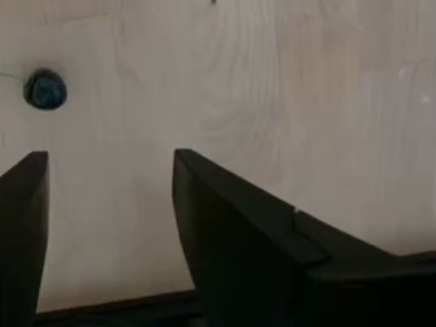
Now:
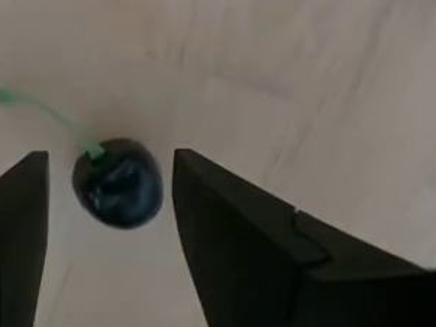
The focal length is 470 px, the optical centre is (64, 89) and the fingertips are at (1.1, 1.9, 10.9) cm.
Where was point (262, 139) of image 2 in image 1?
[104, 38]
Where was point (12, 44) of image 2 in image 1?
out of view
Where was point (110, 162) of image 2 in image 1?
[32, 81]
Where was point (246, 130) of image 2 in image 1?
[94, 37]
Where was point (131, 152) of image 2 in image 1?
[41, 73]
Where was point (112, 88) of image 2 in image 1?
[22, 50]
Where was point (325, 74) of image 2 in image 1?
out of view
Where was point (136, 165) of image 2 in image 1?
[45, 78]
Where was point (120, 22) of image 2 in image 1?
[10, 18]
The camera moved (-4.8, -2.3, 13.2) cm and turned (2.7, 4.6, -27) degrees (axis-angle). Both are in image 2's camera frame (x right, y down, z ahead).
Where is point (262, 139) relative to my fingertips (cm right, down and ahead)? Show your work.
Match in image 1: (104, 38)
Lens distortion: small
With the camera's turn undone = (104, 38) rotated by (-2.7, -4.6, 27) degrees = (81, 75)
Disparity in x = 81 - 262 = -181 px
Pixels from centre = 81 - 64 = 17 px
Depth = (focal length * move right - pixels from centre * move ahead) / disparity = (470 * (-4.8) - 17 * 13.2) / (-181) = (-2256 - 224.4) / (-181) = -2480.4 / (-181) = 13.7 cm
Right of the camera = (x - centre x) * depth / focal length = (262 - 64) * 13.7 / 470 = 5.8 cm
Down from the camera = (y - centre y) * depth / focal length = (139 - 89) * 13.7 / 470 = 1.5 cm
Offset = (right, down, depth) - fingertips = (5.8, 1.5, 13.7) - (1.1, 1.9, 10.9) = (4.7, -0.4, 2.8) cm
Would the fingertips close on that exact spot? no
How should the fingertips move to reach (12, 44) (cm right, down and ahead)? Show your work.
Match in image 1: out of view, so can't triangulate
Estimated depth: about 13.2 cm
Right of the camera = (x - centre x) * depth / focal length = (12 - 64) * 13.2 / 470 = -1.5 cm
Down from the camera = (y - centre y) * depth / focal length = (44 - 89) * 13.2 / 470 = -1.3 cm
Offset = (right, down, depth) - fingertips = (-1.5, -1.3, 13.2) - (1.1, 1.9, 10.9) = (-2.6, -3.2, 2.3) cm
Would the fingertips close on that exact spot? no
